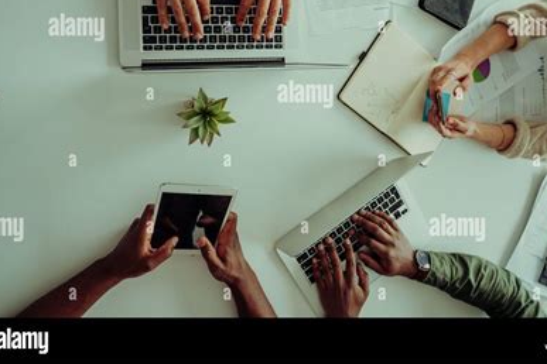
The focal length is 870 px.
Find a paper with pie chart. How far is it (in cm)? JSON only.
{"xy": [495, 64], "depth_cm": 175.4}
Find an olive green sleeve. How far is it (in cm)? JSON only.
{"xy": [482, 285], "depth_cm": 167.8}
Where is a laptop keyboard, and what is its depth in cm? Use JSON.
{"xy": [212, 28], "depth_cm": 162.5}
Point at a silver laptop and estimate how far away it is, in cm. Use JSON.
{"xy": [215, 30], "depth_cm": 162.7}
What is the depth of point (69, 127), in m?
1.619
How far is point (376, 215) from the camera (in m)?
1.677
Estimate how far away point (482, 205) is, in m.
1.734
